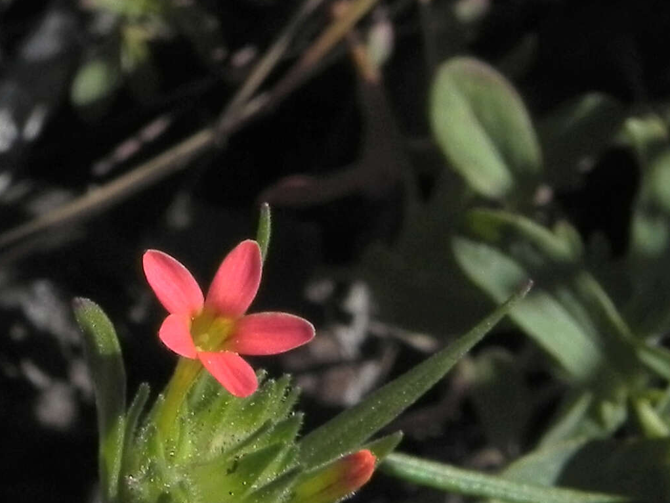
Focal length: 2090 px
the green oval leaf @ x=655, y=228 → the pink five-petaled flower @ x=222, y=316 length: 0.05 metres
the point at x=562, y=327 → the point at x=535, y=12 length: 0.06 metres
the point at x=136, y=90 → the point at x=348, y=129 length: 0.02 metres
